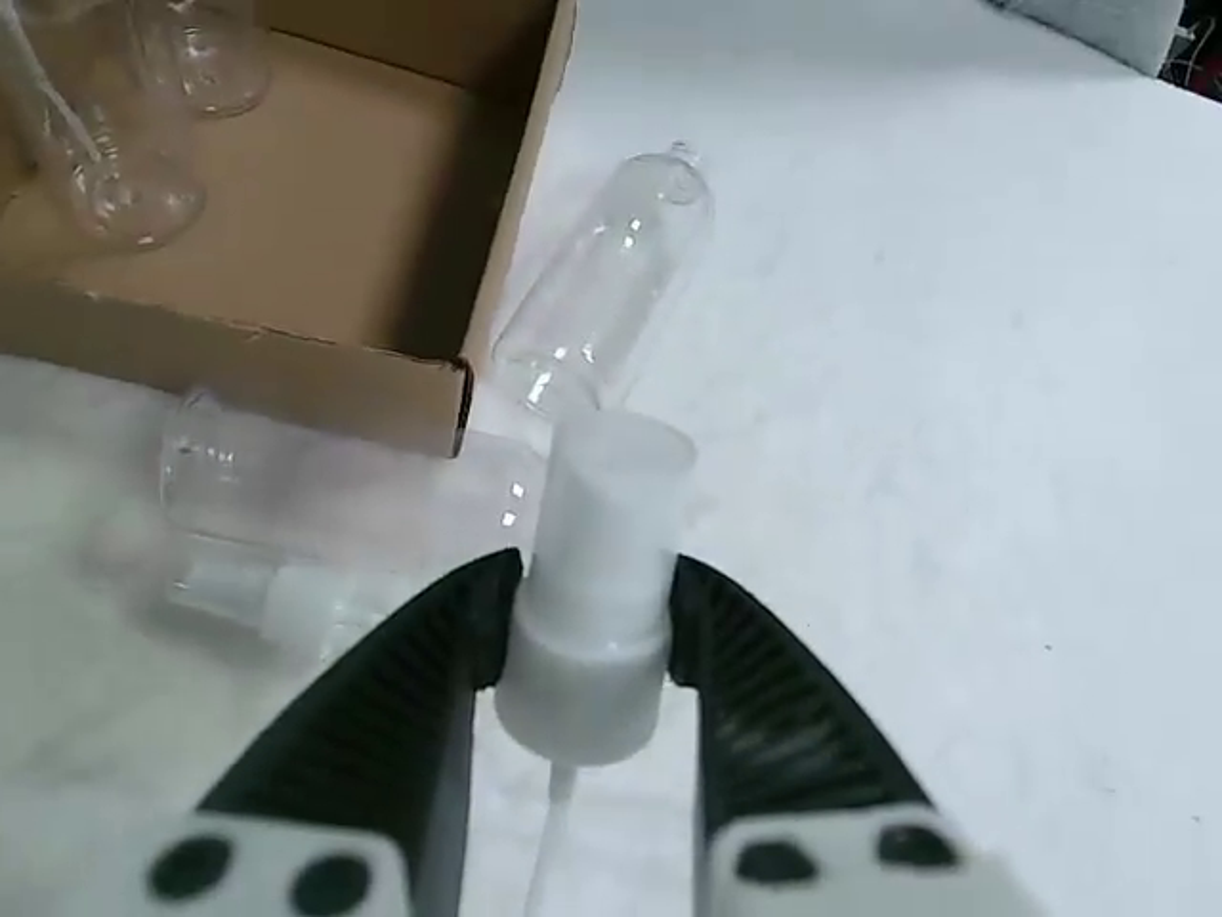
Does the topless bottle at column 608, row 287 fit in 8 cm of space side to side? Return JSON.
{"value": true}

